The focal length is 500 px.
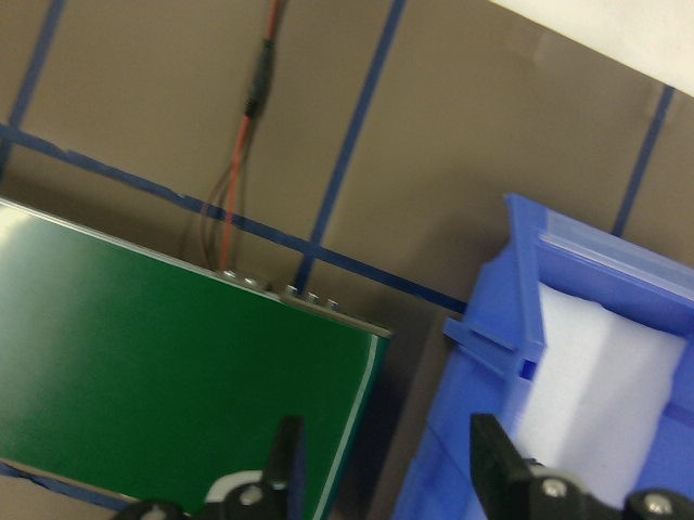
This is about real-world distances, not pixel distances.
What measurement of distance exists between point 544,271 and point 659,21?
24.3cm

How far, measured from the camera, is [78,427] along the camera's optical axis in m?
0.317

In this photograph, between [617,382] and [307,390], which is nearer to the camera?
[307,390]

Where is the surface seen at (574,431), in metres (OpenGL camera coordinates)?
(0.179, -0.137, -0.401)

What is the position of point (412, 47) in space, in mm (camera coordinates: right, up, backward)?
(50, 169, -401)

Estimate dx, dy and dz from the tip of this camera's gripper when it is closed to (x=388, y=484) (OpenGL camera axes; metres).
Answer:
(0.021, -0.128, -0.255)

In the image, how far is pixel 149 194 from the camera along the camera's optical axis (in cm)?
38.5

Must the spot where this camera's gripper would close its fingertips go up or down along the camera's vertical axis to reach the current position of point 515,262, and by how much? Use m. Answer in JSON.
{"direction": "up", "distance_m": 0.056}

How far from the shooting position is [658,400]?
40.7 cm

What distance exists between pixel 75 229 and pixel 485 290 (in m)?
0.285

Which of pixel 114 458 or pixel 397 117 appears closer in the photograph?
pixel 114 458

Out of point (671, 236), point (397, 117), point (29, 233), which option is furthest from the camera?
point (671, 236)

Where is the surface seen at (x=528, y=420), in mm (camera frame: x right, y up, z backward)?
(141, -126, -396)

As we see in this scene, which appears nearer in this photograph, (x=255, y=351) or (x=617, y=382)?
(x=255, y=351)

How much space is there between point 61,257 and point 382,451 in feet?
0.914

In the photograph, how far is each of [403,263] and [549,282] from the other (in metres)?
0.113

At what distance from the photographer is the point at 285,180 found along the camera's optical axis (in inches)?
15.57

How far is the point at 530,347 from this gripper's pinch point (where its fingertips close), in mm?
145

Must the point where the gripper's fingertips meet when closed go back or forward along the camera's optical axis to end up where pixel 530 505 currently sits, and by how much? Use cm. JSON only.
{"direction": "back", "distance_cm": 5.5}

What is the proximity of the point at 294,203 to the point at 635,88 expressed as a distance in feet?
0.990

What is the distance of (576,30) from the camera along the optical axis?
41.5 centimetres

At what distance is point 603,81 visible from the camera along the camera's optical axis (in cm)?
41.9

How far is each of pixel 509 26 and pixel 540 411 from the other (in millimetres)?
310

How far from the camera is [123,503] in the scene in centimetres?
39.5

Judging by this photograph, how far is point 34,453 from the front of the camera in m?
0.314

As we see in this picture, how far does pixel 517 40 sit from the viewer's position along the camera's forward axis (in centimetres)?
40.9

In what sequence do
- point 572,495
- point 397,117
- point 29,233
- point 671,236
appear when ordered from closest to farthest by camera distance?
point 572,495 → point 29,233 → point 397,117 → point 671,236
